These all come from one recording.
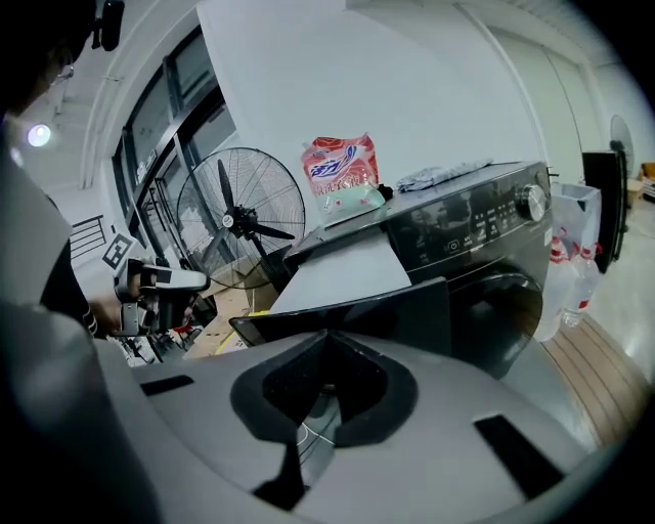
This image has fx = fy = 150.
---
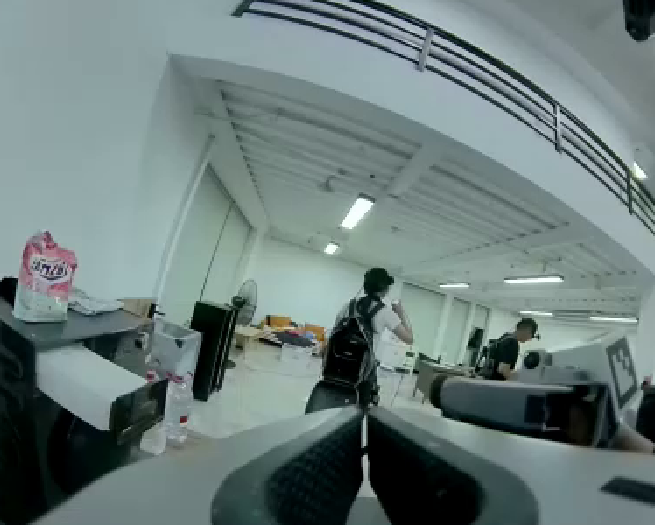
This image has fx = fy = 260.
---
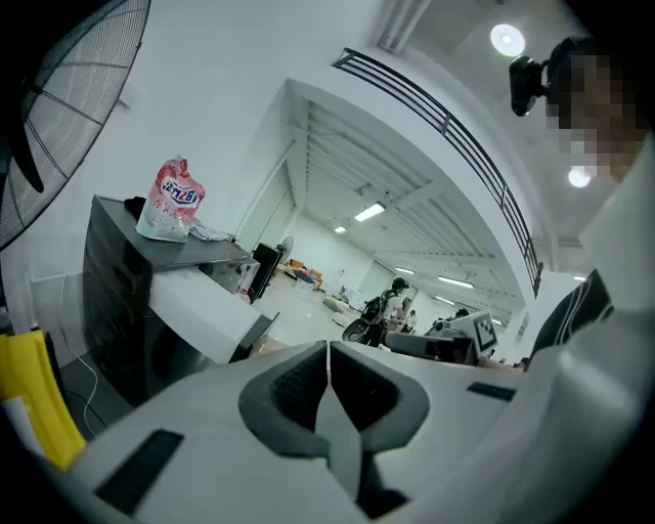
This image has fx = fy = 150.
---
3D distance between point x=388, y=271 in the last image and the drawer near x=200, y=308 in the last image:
5817 mm
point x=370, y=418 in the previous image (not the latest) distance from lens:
99 mm
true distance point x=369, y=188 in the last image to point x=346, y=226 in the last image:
2312 mm
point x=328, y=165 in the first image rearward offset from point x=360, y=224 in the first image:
124 mm
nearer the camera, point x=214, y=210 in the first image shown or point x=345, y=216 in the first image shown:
Point x=345, y=216 in the first image shown
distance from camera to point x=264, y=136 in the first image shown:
837 mm
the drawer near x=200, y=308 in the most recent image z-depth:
278 mm
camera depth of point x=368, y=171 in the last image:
2244 mm
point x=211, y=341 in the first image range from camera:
853 mm
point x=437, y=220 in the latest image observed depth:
2347 mm
